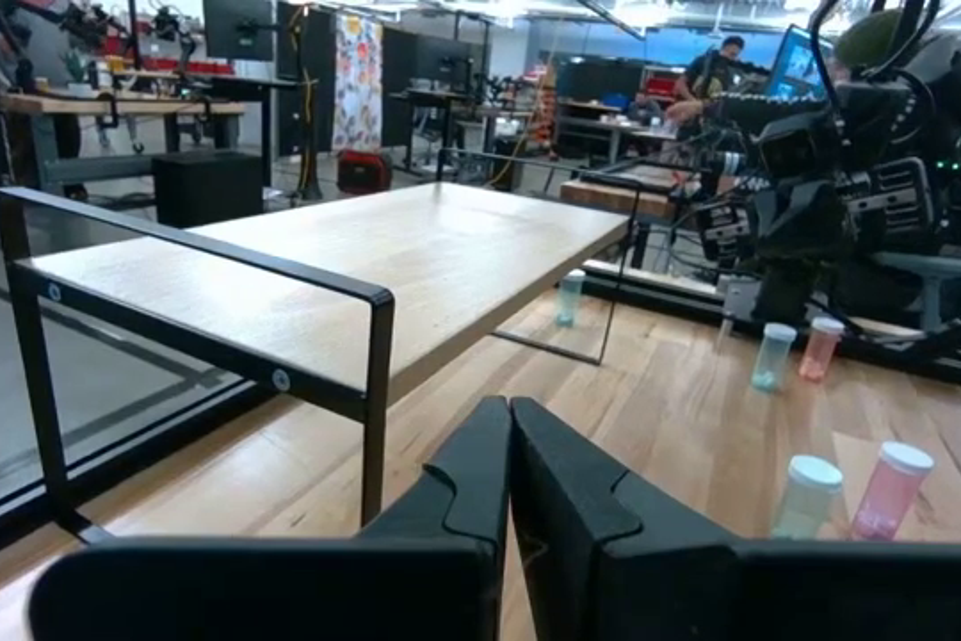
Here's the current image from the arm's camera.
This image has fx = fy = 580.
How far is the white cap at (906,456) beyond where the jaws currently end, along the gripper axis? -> about 7.7 inches
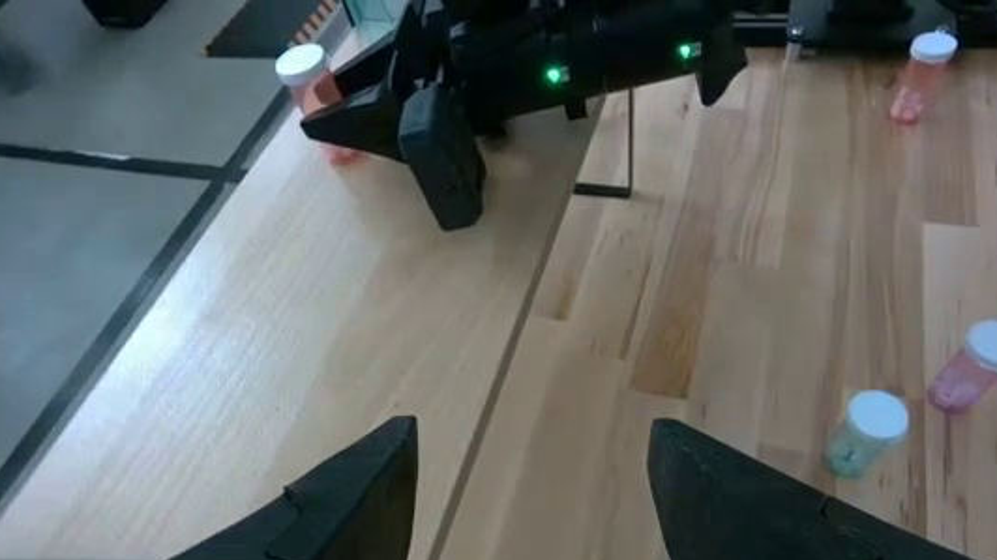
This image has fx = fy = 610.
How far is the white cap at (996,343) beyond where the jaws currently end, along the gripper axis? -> about 7.3 inches
